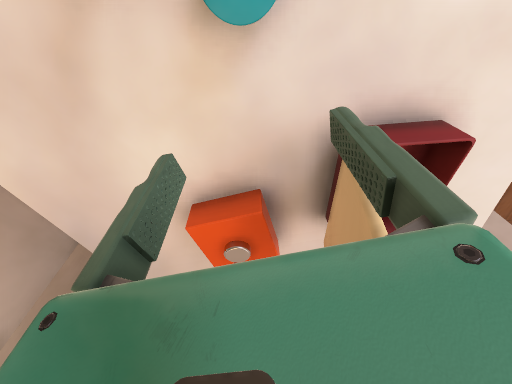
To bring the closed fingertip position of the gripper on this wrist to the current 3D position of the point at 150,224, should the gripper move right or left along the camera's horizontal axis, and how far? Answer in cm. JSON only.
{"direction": "left", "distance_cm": 4.9}

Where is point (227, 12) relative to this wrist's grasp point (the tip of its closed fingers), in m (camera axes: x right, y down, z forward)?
(-0.016, -0.090, -0.001)

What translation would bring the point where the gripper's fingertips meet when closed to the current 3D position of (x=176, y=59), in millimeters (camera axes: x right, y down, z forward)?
(-73, -97, 62)

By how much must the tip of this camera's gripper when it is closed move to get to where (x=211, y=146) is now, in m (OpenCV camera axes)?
(-0.052, -0.027, 0.123)

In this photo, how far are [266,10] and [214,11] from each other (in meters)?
0.035

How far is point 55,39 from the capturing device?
192 millimetres

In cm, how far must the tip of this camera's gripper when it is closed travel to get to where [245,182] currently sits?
16.2

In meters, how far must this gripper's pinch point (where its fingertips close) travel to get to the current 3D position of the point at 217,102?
0.118

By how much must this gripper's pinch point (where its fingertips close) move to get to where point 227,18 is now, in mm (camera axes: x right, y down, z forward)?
(-16, -87, 1)

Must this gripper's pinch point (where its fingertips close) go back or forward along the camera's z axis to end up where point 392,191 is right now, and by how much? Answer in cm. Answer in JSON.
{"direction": "back", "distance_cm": 6.4}

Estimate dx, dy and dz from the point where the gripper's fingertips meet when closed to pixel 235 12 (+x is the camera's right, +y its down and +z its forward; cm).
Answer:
(-1.0, -9.0, -0.1)

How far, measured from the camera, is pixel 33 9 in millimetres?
179

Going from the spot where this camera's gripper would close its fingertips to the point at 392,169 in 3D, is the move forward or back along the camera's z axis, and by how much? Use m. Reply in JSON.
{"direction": "back", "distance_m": 0.066}

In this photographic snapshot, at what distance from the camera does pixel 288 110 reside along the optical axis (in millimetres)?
240

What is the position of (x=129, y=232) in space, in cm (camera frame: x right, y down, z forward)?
(-5.5, 1.8, 9.2)

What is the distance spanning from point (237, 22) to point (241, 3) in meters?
0.010

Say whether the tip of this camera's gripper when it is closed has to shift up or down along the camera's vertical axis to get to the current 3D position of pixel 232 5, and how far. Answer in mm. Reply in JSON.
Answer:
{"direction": "up", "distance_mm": 92}

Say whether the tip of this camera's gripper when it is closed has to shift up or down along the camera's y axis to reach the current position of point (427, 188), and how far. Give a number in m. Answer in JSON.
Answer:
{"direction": "down", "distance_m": 0.029}

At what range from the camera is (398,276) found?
0.129 ft
